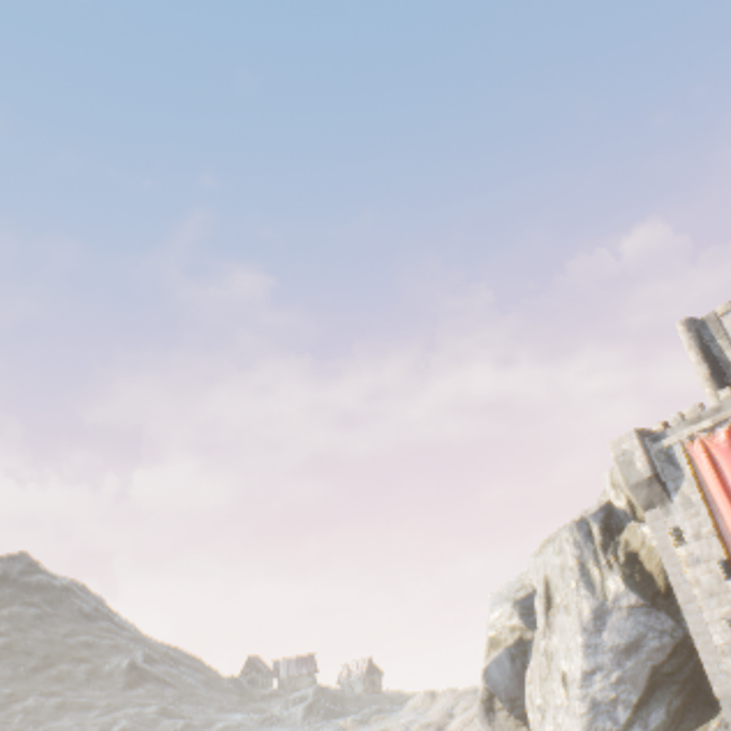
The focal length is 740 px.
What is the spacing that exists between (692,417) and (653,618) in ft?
28.6

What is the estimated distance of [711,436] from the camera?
29501 millimetres

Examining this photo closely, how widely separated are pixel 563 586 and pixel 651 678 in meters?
5.55

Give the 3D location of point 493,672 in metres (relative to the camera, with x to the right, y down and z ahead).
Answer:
(6.37, 15.36, 42.59)

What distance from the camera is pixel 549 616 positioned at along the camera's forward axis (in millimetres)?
38846

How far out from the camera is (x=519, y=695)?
42.1 meters

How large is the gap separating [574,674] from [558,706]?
2213 millimetres

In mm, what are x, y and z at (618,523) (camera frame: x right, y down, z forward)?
(11453, 6783, 37050)

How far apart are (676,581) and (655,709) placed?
5518 mm

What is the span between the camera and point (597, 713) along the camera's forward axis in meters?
33.7

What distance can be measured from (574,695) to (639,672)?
10.1 ft

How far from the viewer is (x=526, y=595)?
142 ft

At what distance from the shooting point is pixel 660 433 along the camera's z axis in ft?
104

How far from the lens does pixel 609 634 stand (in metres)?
34.1

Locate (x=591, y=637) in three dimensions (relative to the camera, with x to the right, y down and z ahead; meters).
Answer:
(9.25, 10.93, 34.50)

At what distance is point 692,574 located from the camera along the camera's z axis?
30.5 metres

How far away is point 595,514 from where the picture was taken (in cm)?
3763
